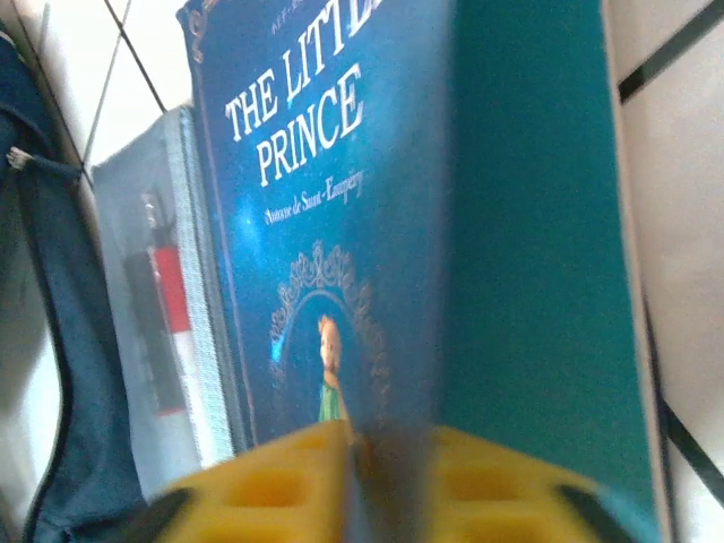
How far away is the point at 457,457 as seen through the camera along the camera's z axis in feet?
0.234

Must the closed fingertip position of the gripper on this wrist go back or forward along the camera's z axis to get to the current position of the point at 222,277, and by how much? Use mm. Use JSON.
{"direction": "forward", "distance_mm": 79}

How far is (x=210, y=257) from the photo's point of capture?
0.579 ft

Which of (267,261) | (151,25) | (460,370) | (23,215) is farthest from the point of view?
(23,215)

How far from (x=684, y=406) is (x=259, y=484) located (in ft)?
0.277

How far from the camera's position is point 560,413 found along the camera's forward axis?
0.311 feet

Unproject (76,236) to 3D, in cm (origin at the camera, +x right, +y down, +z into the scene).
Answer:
(-17.3, -2.4, 26.9)

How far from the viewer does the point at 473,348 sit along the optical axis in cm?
10.3

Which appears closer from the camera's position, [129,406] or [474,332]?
[474,332]

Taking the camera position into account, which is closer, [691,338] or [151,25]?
[691,338]

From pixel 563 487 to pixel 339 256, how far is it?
0.065 metres

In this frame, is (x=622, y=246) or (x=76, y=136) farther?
(x=76, y=136)

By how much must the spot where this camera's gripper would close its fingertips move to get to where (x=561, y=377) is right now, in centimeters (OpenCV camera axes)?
(4.0, -1.3, 0.1)

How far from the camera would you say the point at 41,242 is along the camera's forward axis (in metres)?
0.261

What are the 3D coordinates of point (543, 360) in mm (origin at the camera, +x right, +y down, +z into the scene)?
(39, 18, 95)

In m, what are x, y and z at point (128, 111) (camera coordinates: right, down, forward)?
(-0.124, -0.088, 0.235)

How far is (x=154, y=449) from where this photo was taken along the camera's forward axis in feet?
0.762

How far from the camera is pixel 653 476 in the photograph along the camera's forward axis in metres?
0.091

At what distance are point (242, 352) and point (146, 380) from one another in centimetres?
9.7

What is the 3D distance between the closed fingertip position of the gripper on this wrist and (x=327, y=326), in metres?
0.031

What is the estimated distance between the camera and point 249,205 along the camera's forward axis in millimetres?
147

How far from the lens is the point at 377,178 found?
0.094m

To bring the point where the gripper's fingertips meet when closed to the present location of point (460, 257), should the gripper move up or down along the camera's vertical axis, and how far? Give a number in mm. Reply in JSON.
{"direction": "up", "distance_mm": 39}

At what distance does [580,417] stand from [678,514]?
1.14 inches

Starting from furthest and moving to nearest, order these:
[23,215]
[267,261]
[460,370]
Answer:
1. [23,215]
2. [267,261]
3. [460,370]

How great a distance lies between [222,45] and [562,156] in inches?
4.66

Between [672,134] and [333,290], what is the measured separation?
0.078 metres
